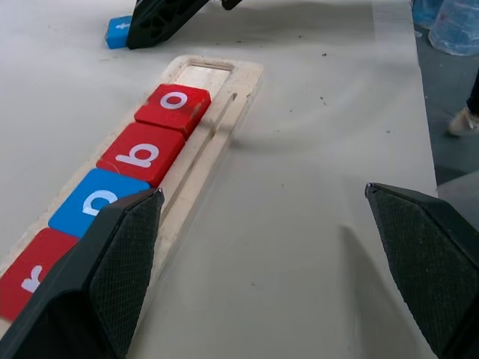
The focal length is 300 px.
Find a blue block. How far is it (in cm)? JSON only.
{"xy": [102, 187], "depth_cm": 12.1}
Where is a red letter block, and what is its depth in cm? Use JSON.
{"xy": [177, 108], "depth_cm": 14.9}
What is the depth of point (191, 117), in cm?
14.4
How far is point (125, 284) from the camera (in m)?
0.071
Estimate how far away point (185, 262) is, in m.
0.108
